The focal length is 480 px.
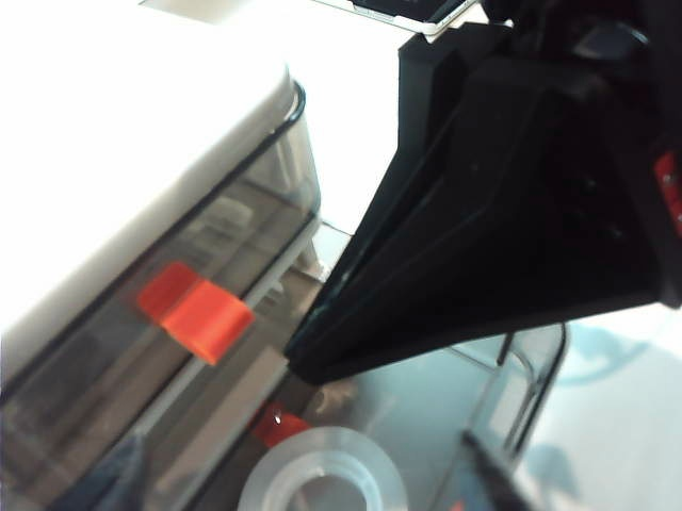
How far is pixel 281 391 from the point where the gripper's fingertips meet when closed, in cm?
10.8

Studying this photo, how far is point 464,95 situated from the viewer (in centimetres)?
9.4

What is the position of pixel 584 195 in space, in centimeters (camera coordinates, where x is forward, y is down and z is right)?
(9.9, -1.2, 4.8)

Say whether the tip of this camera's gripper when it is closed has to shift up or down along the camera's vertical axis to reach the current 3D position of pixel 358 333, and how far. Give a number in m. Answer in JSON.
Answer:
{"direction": "up", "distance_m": 0.020}

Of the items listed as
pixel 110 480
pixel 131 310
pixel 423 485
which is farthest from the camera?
pixel 423 485

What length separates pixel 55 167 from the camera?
108 mm

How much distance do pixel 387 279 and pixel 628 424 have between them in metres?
0.168

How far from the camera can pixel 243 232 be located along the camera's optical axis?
5.32 inches

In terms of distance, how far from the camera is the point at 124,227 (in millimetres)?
100

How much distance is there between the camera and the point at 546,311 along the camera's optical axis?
110mm

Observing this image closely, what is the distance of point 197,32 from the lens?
13.5cm

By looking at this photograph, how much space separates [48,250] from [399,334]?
76mm

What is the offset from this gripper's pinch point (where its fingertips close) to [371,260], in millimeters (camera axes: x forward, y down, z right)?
(16, -37, 14)

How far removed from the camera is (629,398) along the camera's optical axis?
0.219 meters

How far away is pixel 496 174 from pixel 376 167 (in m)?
0.234

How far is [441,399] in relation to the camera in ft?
0.745

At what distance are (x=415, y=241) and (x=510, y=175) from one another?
0.081 ft

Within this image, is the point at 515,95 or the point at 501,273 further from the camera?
the point at 501,273

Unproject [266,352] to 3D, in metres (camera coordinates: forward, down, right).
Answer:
(0.187, 0.037, -0.032)

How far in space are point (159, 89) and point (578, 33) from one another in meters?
0.095

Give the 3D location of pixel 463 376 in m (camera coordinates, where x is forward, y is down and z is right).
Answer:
(0.232, 0.057, 0.054)

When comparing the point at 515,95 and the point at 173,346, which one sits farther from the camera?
the point at 173,346

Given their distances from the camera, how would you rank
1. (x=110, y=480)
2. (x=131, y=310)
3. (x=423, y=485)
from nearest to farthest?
(x=110, y=480) < (x=131, y=310) < (x=423, y=485)

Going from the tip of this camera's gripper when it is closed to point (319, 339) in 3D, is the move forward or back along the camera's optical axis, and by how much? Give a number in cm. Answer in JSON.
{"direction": "forward", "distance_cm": 2.0}

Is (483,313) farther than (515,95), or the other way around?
(483,313)

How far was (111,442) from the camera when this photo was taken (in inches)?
4.97

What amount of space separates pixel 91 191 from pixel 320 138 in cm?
25.3
